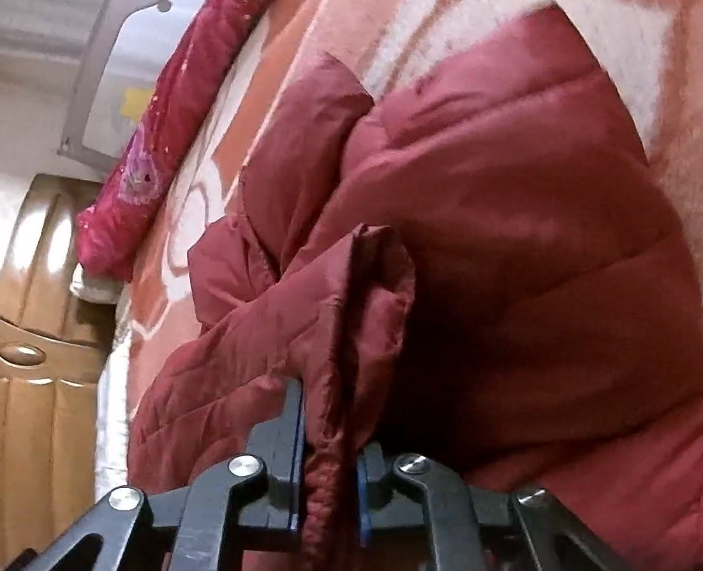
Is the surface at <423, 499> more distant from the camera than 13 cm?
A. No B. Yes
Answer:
A. No
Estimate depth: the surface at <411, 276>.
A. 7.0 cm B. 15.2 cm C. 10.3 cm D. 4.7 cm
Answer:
C. 10.3 cm
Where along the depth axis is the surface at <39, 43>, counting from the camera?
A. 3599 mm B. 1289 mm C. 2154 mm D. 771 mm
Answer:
B. 1289 mm
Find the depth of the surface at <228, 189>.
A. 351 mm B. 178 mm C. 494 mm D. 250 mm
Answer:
C. 494 mm
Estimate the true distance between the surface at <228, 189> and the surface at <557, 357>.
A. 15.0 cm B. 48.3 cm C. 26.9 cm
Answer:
B. 48.3 cm
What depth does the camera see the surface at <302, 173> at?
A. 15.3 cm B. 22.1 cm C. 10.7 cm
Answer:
B. 22.1 cm
